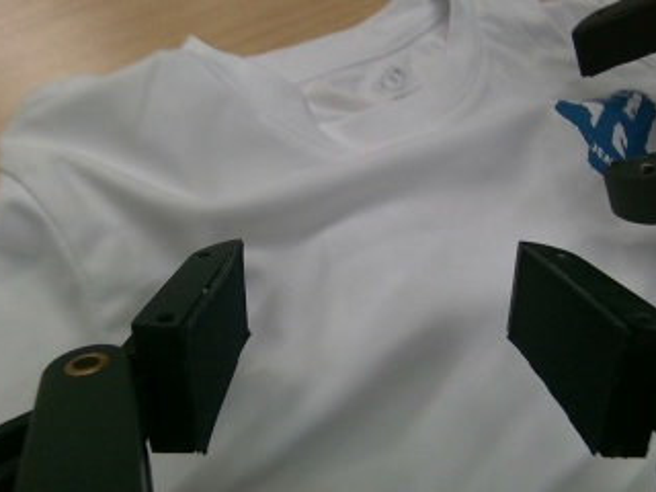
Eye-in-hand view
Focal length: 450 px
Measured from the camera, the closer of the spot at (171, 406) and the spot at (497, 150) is the spot at (171, 406).
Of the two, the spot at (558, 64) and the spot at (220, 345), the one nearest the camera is the spot at (220, 345).
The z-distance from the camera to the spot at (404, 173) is 14.8 centimeters.
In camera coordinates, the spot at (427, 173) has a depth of 15.0 centimeters.
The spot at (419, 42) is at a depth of 20.0 centimeters.
